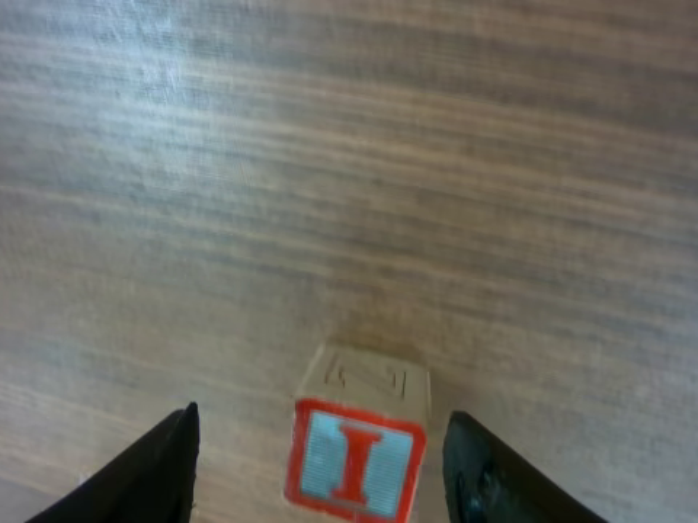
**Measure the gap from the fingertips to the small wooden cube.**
1.8cm

